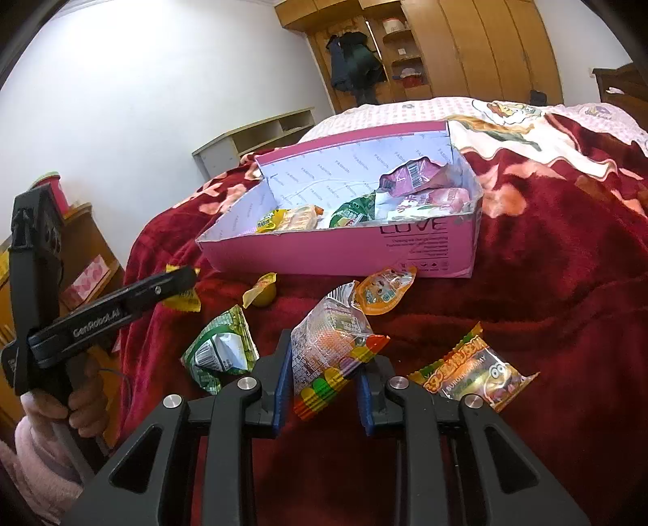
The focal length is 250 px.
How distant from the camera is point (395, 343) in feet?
0.47

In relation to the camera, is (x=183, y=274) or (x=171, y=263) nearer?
(x=183, y=274)

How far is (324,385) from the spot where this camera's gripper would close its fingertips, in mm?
44

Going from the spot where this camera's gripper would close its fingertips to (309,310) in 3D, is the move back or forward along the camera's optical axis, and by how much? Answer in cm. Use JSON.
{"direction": "forward", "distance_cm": 5.4}

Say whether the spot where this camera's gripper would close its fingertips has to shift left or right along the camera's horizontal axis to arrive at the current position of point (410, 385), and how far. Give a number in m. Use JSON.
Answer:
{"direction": "right", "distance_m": 0.028}

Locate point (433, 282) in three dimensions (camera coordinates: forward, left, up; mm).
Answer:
(168, -79, -8)

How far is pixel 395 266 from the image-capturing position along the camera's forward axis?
0.18 meters

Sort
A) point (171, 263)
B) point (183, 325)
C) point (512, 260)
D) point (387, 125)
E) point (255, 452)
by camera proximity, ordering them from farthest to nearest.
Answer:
point (171, 263) > point (387, 125) > point (183, 325) > point (512, 260) > point (255, 452)

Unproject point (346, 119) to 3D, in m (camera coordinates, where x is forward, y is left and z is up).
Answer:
(1.006, -0.104, 0.710)

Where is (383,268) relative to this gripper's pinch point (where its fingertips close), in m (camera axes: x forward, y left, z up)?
(0.053, -0.043, 0.040)

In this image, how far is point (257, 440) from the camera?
0.377 ft

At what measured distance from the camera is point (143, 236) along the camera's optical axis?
0.40m

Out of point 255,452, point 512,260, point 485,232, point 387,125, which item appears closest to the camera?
point 255,452

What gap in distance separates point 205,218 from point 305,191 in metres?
0.23

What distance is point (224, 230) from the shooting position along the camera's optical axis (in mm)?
297

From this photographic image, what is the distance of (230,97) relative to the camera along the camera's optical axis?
160.0cm

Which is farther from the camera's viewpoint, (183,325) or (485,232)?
(183,325)

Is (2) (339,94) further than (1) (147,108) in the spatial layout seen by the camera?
Yes

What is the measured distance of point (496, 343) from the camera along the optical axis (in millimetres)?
114

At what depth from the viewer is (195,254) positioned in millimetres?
328

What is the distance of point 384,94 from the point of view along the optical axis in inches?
100.41

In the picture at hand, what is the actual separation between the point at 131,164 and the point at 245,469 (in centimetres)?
167.9

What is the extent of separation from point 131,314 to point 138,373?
176 mm

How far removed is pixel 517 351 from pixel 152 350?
31.6 centimetres

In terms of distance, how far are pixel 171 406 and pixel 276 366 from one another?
42 mm

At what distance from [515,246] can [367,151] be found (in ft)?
0.67

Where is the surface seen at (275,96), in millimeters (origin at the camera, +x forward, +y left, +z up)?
(2041, 496, 1784)
